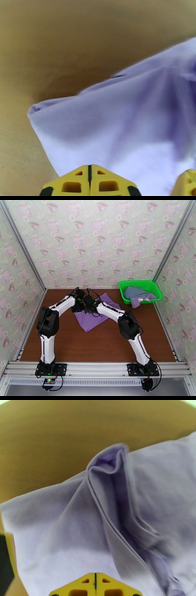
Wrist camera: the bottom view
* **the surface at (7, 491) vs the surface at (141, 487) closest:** the surface at (141, 487)
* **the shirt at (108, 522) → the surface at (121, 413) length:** 17.1 cm
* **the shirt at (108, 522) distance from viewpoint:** 13.6 cm
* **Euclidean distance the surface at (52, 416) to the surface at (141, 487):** 19.6 cm
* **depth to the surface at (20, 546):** 14.7 cm
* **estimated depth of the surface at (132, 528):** 13.9 cm
